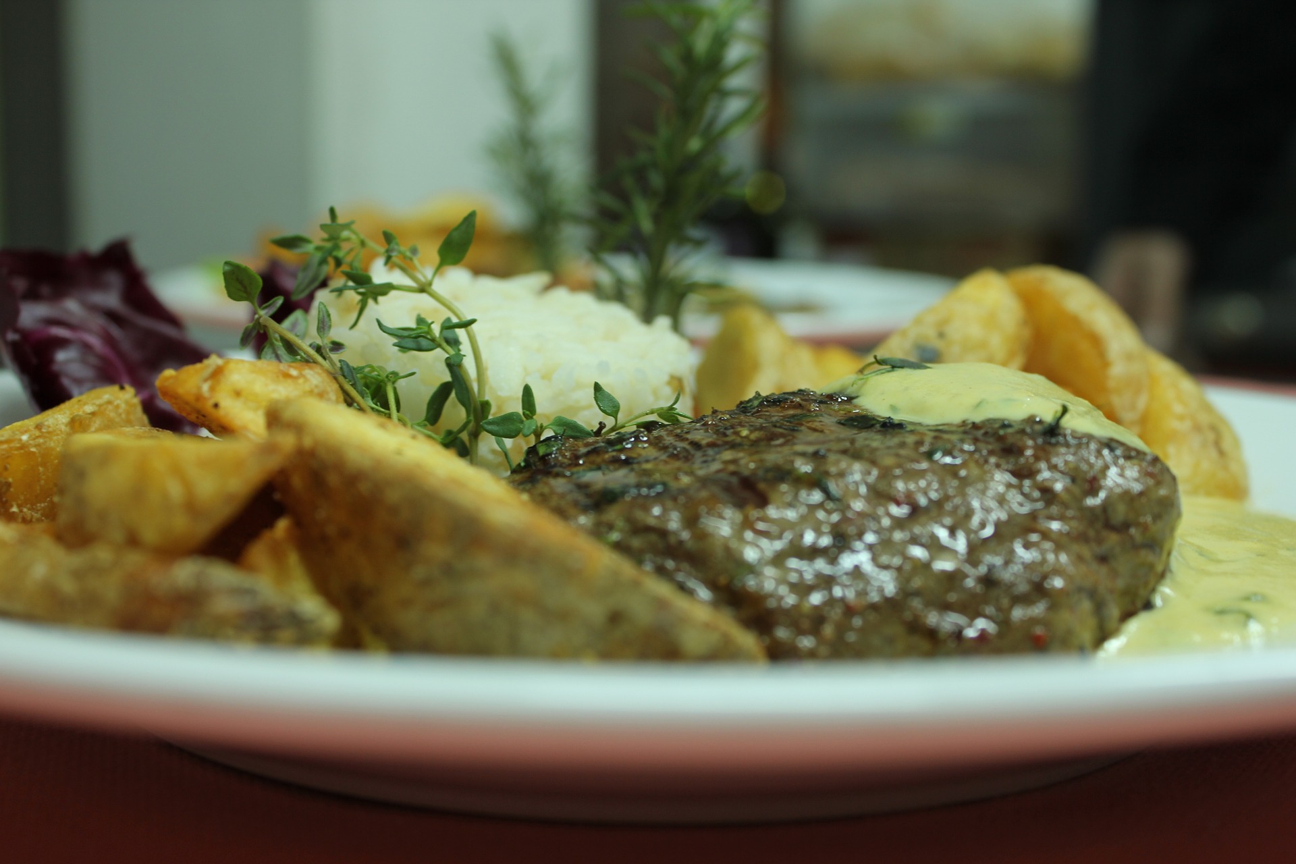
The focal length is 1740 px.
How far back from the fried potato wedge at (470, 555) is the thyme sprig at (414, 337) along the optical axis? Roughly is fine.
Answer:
about 0.09 meters
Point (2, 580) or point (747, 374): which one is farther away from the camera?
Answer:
point (747, 374)
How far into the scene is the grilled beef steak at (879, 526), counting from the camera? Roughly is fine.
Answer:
about 0.26 meters
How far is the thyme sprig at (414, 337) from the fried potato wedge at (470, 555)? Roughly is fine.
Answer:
about 0.09 meters
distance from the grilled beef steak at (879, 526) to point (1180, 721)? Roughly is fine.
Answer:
about 0.06 meters
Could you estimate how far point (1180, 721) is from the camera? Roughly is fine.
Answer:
about 0.20 meters
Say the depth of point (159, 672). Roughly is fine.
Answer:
about 0.20 meters
